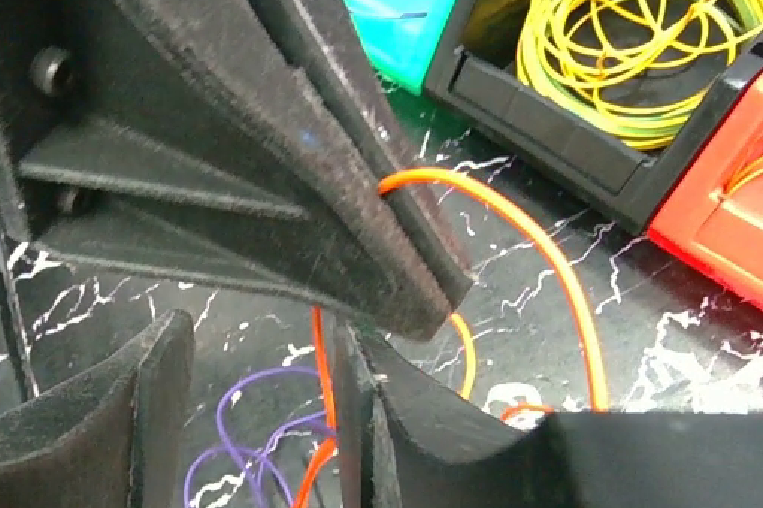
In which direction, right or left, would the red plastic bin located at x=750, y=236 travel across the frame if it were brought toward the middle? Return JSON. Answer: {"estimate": "left"}
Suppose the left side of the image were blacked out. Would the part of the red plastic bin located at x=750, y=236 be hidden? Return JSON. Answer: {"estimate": "no"}
